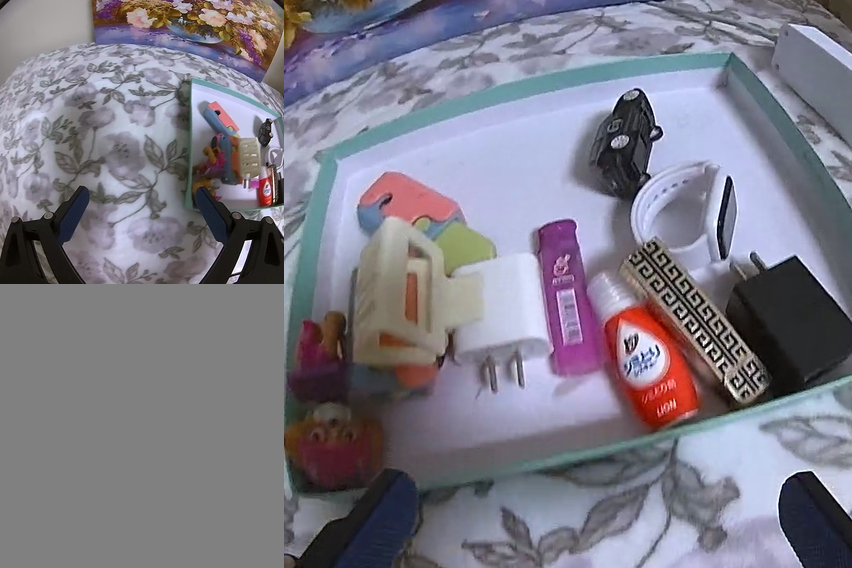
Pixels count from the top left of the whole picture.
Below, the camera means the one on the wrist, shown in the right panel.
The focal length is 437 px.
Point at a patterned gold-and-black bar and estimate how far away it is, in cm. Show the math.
Position in the image: (693, 321)
Opposite edges: (677, 340), (716, 307)
Apparent span = √((716 − 677)² + (340 − 307)²) = 51 px
Actual span ≈ 2.2 cm
Depth = focal length × actual span ÷ apparent span = 437 × 2.2 ÷ 51 = 18.9 cm
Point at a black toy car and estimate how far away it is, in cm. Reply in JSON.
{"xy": [626, 144], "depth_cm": 20.4}
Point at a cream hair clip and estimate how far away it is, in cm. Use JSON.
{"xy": [402, 293], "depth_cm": 14.7}
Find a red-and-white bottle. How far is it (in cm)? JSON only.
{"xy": [650, 364], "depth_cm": 17.4}
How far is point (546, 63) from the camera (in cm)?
28.8
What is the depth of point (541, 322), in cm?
18.2
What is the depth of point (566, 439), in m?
0.187
